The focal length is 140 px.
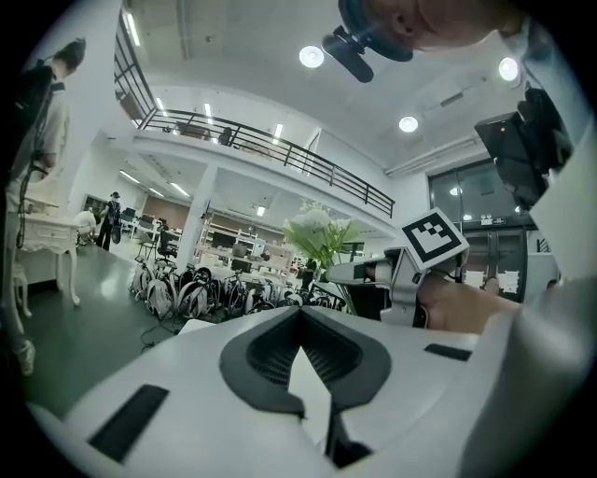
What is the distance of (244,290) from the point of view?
183.4 cm

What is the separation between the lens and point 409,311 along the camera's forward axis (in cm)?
12.4

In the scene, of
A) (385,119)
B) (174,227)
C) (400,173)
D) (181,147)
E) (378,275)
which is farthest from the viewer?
(174,227)

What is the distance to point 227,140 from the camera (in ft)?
9.070

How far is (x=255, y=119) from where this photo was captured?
4290 millimetres

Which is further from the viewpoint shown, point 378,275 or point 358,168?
point 358,168

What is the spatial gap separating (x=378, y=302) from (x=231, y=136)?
3.821 m

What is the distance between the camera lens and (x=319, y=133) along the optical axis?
364.4 centimetres

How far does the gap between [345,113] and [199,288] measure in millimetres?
5537

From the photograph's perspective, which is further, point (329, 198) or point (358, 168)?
point (358, 168)

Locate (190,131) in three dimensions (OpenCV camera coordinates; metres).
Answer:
(-2.538, -2.531, 2.350)

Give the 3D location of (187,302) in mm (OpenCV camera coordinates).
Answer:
(-1228, 700, 1240)

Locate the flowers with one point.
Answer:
(317, 233)

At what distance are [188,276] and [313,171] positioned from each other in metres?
3.504

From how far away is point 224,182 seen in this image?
126.04 inches

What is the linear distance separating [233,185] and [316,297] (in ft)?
10.931

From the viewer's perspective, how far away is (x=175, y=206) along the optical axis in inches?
230.81

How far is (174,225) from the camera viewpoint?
5845mm
